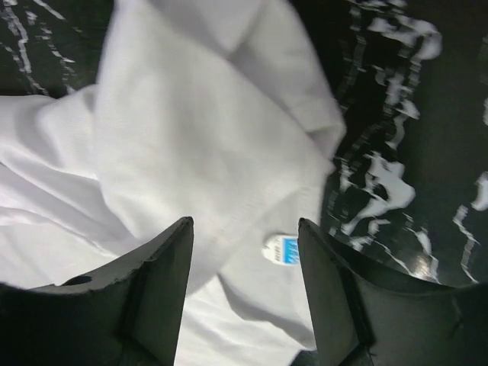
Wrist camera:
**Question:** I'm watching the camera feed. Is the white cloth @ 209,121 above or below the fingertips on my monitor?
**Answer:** above

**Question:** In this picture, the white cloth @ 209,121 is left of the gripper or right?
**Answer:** left

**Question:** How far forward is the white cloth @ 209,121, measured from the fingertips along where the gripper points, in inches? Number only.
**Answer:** 1.8

